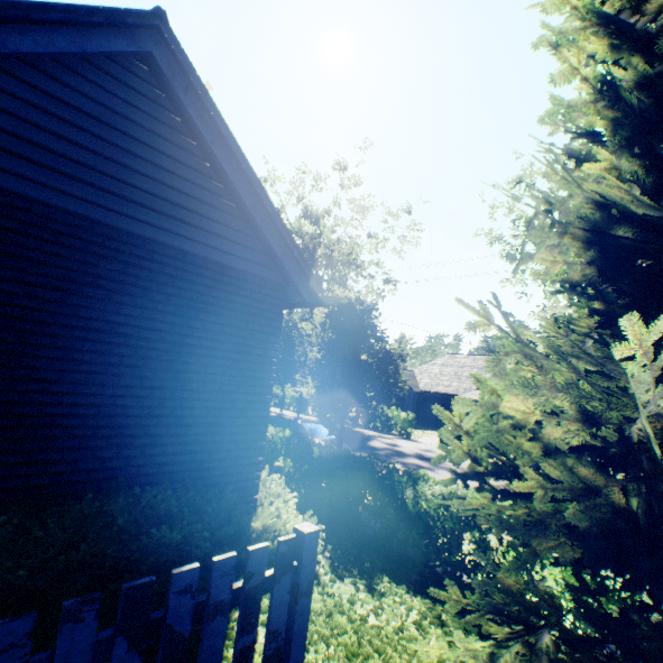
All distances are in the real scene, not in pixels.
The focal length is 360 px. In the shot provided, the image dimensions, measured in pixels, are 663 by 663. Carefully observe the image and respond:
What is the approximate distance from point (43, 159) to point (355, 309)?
31.4 ft

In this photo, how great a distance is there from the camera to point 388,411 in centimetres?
2701

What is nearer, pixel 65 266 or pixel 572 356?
pixel 572 356

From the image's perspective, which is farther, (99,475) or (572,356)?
(99,475)

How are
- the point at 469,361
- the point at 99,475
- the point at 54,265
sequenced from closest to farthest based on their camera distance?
the point at 54,265, the point at 99,475, the point at 469,361

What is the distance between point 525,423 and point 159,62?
199 inches

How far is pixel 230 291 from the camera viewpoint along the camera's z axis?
515cm

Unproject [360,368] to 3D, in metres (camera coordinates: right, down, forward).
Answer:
(1.05, 1.34, 12.78)

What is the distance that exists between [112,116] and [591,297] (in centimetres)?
579

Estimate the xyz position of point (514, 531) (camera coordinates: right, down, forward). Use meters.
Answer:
(1.49, 1.63, 2.87)

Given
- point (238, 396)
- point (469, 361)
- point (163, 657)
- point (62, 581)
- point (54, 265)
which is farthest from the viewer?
point (469, 361)

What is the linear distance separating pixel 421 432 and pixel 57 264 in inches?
1150

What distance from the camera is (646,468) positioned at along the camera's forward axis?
2277mm

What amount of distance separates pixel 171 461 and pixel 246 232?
3.30 m

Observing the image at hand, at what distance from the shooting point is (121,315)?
164 inches

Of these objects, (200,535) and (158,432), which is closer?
(200,535)

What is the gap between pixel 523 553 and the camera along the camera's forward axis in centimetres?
272

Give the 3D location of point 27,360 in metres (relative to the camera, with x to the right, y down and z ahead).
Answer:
(-3.00, 0.29, 3.56)

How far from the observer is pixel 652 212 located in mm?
2759

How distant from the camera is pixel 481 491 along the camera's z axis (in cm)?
406

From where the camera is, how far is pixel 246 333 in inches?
210

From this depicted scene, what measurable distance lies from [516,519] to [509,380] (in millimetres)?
1303

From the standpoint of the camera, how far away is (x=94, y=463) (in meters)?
3.95
